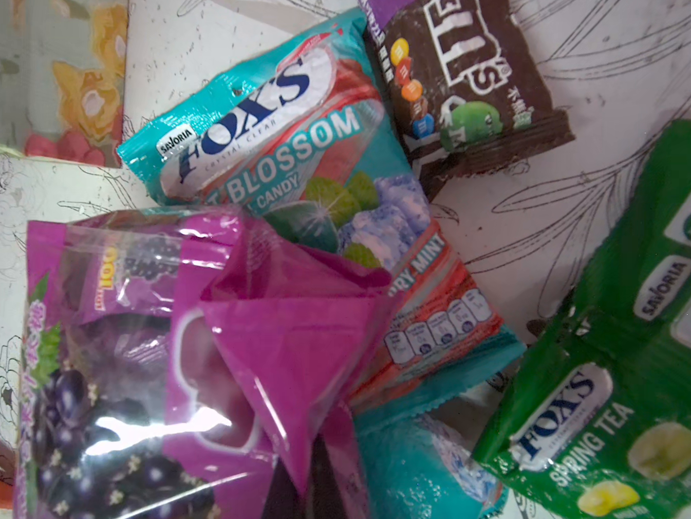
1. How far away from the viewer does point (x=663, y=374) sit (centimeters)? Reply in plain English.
The photo places point (x=663, y=374) at a depth of 12.1 centimetres.
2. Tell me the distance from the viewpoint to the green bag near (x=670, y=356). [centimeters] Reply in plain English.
The green bag near (x=670, y=356) is at a depth of 12.0 centimetres.
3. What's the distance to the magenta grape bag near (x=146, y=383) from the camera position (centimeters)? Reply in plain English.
Seen from the camera, the magenta grape bag near (x=146, y=383) lies at a depth of 8.9 centimetres.
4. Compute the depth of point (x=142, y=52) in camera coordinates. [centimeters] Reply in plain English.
Point (x=142, y=52) sits 19.4 centimetres from the camera.
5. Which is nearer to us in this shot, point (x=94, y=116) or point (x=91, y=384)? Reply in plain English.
Comparing point (x=94, y=116) and point (x=91, y=384), the smaller distance from the camera belongs to point (x=91, y=384).
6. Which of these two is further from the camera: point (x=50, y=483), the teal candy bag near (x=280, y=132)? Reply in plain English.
Of point (x=50, y=483) and the teal candy bag near (x=280, y=132), the one with the larger depth is the teal candy bag near (x=280, y=132).
